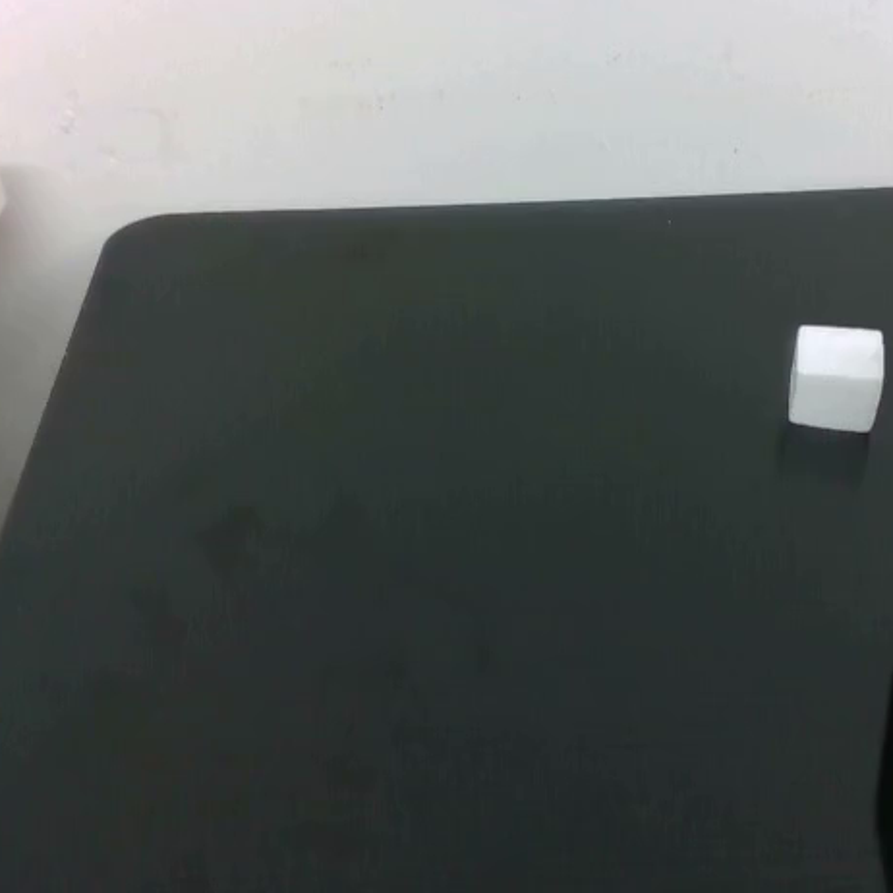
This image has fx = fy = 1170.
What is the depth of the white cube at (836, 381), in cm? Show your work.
Real size ~ 4.1 cm
Edges: (832, 427), (841, 327)
Size in the image = sqrt((841 - 832)**2 + (427 - 327)**2) = 100 px
Distance = focal length * real size / size in the image = 1170 * 4.1 / 100 = 48.0 cm
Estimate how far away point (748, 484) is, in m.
0.445
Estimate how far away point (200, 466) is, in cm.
45.1
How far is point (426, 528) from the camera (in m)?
0.425
